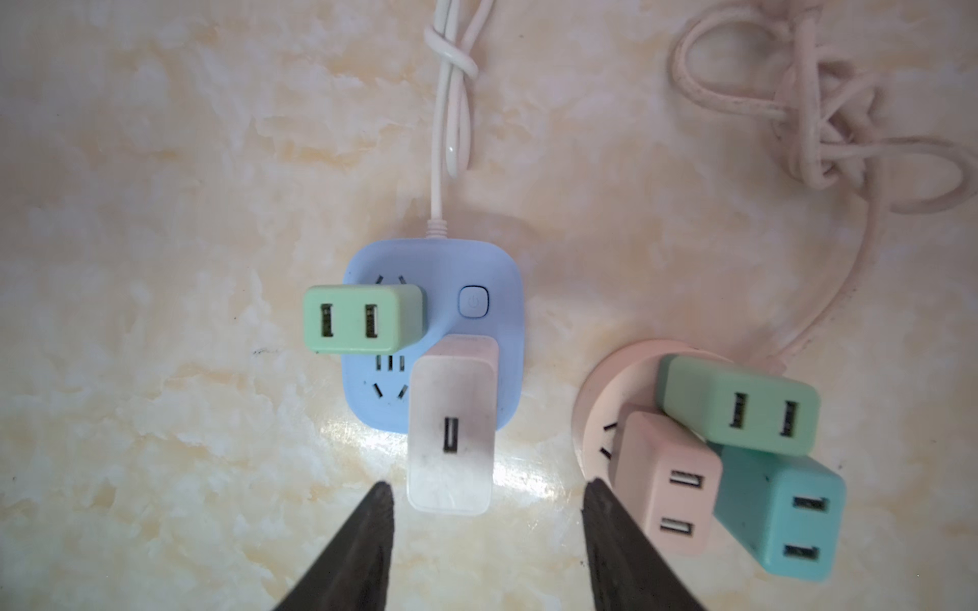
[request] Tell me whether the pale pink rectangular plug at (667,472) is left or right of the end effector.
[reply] Confirmed: right.
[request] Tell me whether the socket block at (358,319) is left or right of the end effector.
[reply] Confirmed: left.
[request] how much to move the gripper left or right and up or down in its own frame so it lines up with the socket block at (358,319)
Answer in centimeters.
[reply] Shift 4.9 centimeters left and 2.2 centimeters up.
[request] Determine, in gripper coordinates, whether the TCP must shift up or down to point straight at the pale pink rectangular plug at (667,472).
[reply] Move down.
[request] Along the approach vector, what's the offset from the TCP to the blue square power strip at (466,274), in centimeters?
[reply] Estimated 10.2 centimeters.
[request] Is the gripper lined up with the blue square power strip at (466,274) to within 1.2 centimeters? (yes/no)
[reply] no
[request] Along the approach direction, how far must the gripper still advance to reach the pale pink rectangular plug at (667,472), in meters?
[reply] Something like 0.027 meters.
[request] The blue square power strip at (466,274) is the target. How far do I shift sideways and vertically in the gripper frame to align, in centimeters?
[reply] It's 0.8 centimeters left and 2.2 centimeters up.
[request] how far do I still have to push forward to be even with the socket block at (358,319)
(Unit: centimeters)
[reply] 5.8 centimeters forward.
